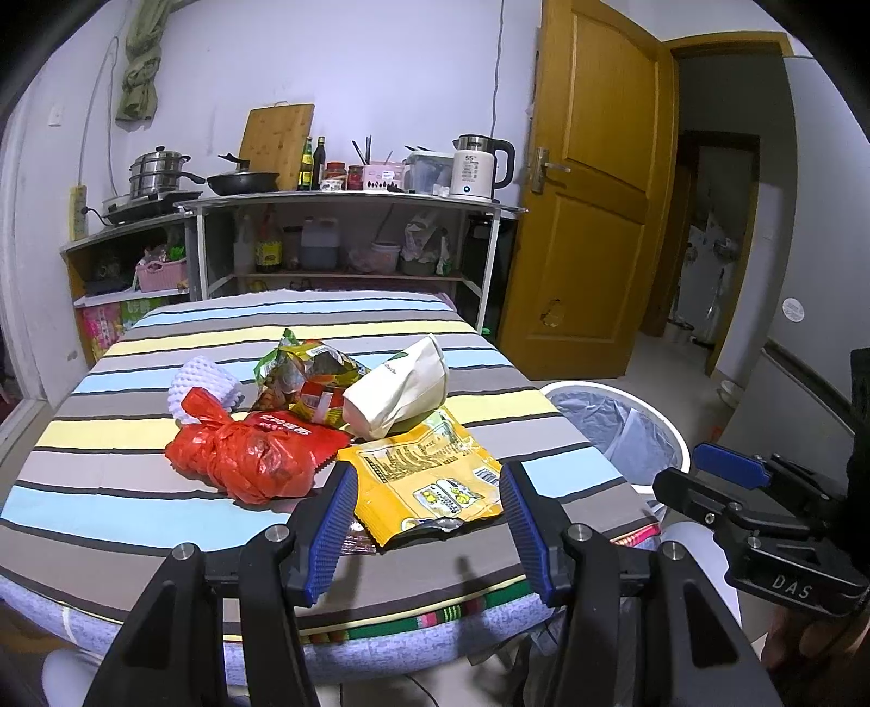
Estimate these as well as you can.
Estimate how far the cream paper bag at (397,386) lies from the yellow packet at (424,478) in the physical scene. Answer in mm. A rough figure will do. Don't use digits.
seventy millimetres

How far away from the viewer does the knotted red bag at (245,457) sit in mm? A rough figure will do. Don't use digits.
one hundred seventy-five millimetres

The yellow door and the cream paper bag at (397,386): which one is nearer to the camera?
the cream paper bag

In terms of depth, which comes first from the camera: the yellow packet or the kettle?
the yellow packet

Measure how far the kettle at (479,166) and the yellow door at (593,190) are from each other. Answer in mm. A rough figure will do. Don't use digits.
five hundred thirty-two millimetres

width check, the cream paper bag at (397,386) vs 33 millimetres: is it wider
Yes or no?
yes

